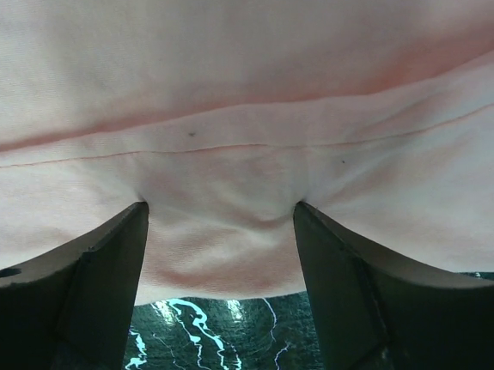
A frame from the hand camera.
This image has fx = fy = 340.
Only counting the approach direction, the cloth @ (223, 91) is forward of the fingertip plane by 2.0 centimetres.
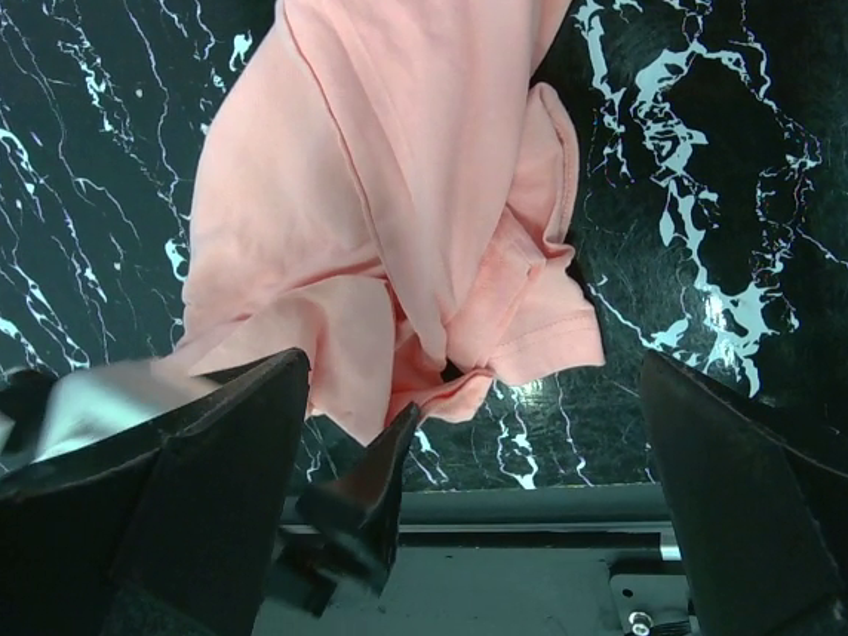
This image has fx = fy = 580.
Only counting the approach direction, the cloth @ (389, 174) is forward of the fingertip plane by 12.9 centimetres.
